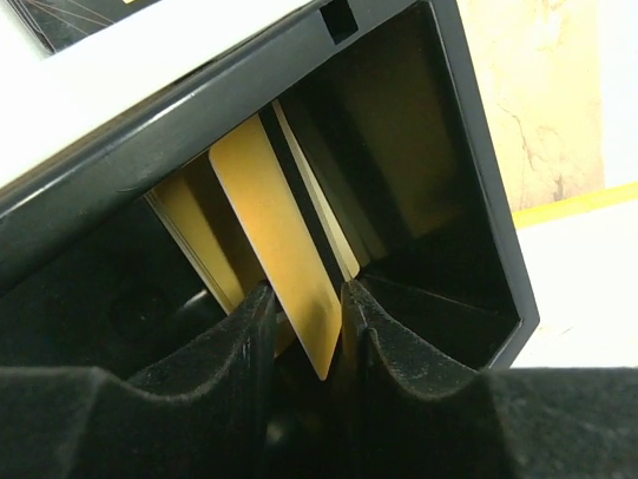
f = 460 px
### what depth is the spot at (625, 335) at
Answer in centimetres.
I'd say 21.1 cm.

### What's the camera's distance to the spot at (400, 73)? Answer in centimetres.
The spot at (400, 73) sits about 11.5 cm away.

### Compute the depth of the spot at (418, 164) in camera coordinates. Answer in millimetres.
I'd say 133 mm.

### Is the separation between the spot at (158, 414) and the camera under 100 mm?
Yep

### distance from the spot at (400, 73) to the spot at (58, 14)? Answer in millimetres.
I'd say 88 mm.

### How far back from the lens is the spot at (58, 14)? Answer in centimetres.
The spot at (58, 14) sits about 11.6 cm away.

